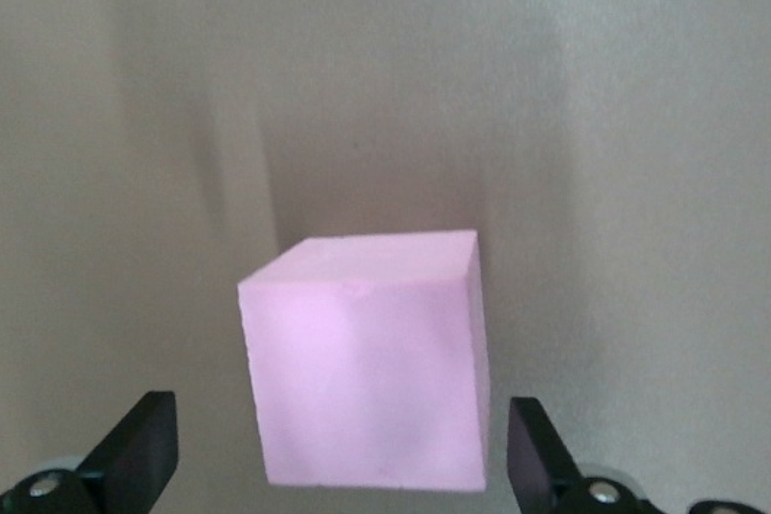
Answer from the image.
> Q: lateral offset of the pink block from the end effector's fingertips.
0.6 centimeters right
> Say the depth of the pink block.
14.5 centimeters
